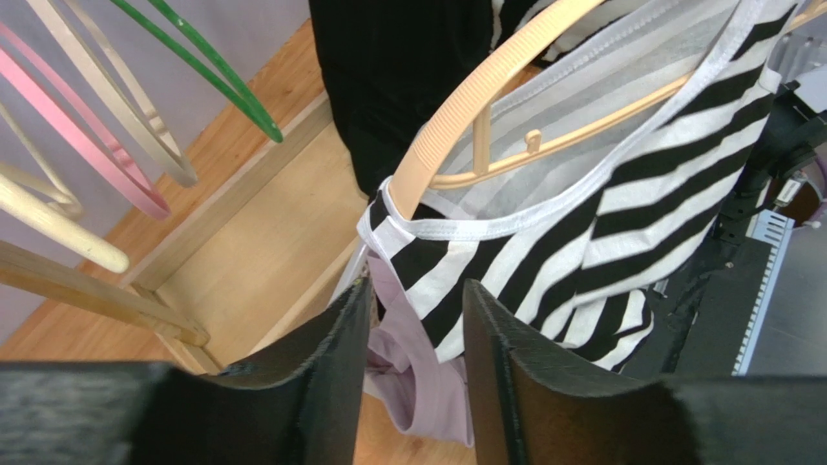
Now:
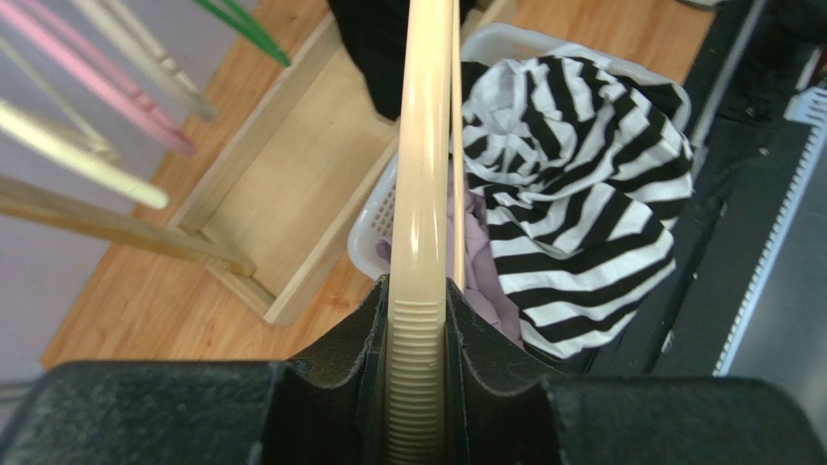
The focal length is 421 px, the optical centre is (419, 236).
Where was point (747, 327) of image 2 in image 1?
hidden
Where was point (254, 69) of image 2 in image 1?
[241, 134]
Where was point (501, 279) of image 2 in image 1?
hidden
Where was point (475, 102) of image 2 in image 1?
hidden
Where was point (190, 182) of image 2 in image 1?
[153, 238]
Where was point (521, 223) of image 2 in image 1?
hidden
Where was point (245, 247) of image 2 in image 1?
[202, 313]
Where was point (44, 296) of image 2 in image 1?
out of view
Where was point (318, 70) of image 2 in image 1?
[305, 142]
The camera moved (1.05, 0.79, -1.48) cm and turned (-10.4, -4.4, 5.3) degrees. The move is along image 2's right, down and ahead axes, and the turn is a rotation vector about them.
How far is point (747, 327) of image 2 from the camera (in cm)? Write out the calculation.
Same point in image 1: hidden, so can't triangulate
Depth by eye ≈ 46.5 cm
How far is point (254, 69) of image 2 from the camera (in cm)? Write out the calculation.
Same point in image 1: (241, 134)
Lens distortion: small
With the camera's turn undone = (241, 134) rotated by (10.4, 4.4, -5.3) degrees = (256, 70)
Parallax in x = 256 − 254 = 2 px, too small to triangulate
Depth by eye ≈ 71.6 cm
